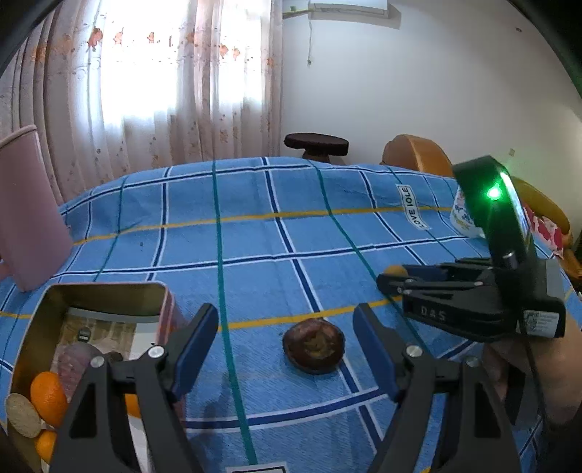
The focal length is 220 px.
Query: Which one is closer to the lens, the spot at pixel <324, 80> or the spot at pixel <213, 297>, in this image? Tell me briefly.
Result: The spot at pixel <213, 297>.
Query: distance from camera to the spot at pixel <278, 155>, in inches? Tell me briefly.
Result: The camera is 91.1 inches from the spot at pixel <278, 155>.
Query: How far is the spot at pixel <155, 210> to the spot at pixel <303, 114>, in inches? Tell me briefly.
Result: They're about 92.0 inches apart.
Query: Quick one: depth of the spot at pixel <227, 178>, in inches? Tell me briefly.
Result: Maybe 11.8 inches.
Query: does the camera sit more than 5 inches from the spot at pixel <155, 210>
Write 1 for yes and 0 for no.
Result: 1
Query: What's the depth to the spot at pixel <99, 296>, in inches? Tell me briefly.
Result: 5.5 inches or so.
